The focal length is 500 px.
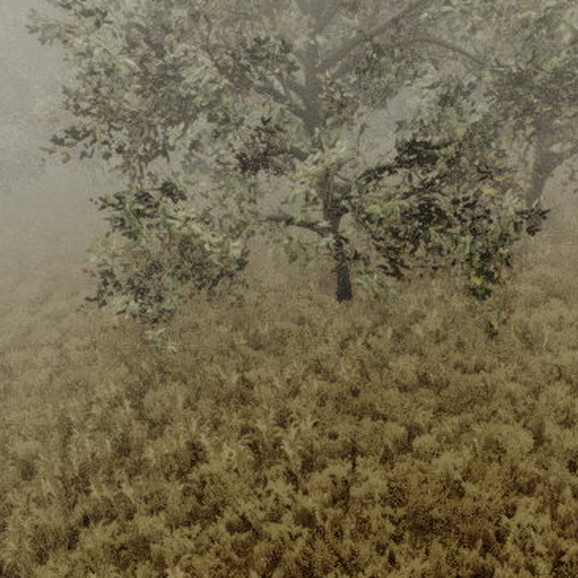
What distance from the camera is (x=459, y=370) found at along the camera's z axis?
8547 mm

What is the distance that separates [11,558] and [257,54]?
7687 millimetres

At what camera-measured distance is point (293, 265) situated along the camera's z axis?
14.3m

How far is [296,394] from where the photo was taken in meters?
9.46

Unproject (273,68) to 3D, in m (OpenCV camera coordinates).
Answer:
(-0.31, -4.64, 10.40)

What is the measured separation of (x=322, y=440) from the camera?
25.5ft

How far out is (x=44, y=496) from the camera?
7.67 m

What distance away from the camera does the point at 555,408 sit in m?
7.58

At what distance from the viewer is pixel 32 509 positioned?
7.05m

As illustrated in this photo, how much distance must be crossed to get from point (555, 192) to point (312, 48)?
10220 mm

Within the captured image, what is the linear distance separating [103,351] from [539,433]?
9.33 m

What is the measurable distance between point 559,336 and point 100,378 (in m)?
8.50

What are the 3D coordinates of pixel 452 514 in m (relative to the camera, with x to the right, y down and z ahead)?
(2.14, 2.91, 6.59)

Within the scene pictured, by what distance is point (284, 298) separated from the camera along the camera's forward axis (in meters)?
13.1

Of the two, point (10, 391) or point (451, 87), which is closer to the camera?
point (451, 87)

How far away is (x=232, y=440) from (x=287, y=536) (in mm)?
1806

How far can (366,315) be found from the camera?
10.9m

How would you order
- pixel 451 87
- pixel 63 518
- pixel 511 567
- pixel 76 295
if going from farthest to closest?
pixel 76 295 → pixel 451 87 → pixel 63 518 → pixel 511 567

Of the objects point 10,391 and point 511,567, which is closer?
point 511,567

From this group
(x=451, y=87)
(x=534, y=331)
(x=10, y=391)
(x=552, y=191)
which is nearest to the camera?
(x=451, y=87)

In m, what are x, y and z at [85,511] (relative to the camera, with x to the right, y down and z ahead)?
(-2.98, 3.26, 7.75)

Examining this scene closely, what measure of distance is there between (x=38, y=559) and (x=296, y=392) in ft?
14.9
